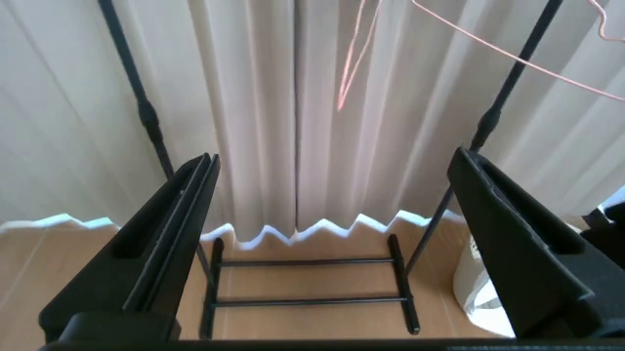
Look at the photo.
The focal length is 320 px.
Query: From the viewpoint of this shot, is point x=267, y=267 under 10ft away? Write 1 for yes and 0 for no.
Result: 1
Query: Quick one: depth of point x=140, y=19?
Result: 2.4ft
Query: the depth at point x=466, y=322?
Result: 4.0ft
